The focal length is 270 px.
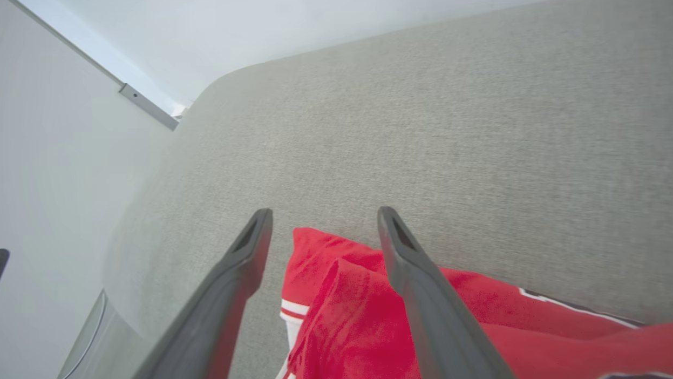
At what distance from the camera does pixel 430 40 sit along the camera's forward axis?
0.316m

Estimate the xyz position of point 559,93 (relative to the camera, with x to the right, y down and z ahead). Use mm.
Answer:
(170, -73, 201)

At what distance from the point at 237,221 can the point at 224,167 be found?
0.099 m

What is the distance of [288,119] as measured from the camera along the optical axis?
344 mm

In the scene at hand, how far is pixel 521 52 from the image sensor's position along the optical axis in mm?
241

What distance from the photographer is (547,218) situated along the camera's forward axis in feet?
0.531

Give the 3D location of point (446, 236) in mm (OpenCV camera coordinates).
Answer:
(77, 33, 184)

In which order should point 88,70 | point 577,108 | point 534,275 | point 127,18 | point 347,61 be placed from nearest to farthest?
point 534,275
point 577,108
point 347,61
point 127,18
point 88,70

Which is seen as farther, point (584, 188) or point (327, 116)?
point (327, 116)

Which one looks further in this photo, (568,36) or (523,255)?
(568,36)

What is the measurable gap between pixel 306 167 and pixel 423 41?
0.206 meters

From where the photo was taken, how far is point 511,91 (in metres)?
0.220

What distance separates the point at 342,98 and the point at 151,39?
0.764 metres

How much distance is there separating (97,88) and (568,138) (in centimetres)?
125.9

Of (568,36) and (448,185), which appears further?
(568,36)

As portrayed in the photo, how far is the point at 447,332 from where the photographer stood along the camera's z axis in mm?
59

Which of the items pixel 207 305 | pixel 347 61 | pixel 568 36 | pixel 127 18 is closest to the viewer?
pixel 207 305

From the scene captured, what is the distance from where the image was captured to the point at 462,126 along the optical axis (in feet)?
0.734

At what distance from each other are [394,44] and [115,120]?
3.427ft

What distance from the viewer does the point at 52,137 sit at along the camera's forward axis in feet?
2.439

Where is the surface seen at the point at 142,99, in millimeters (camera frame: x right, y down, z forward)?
(-759, -351, 1021)

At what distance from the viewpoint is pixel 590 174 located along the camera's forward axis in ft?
0.535

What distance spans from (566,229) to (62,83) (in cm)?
123.7
